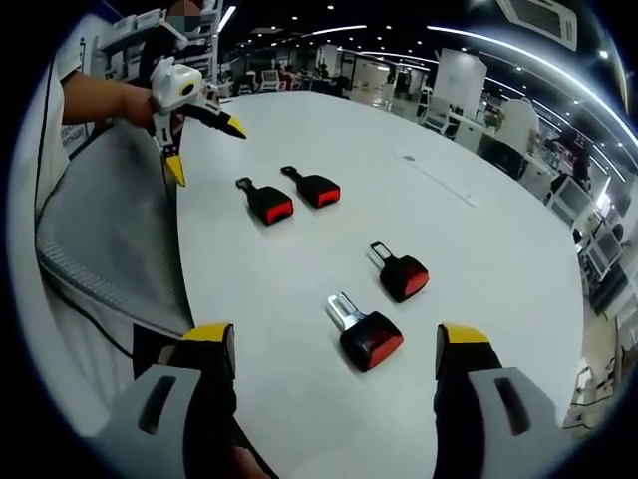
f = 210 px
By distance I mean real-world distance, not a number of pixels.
Prompt: What's the distance between pixel (x=496, y=254) and pixel (x=416, y=379)?
Response: ~33.2 cm

Prompt: From this vantage point, how far off is pixel (x=369, y=179)?
Response: ~47.7 cm

Prompt: Of pixel (x=186, y=105) and pixel (x=389, y=82), which is a longer way from the camera?
Response: pixel (x=389, y=82)

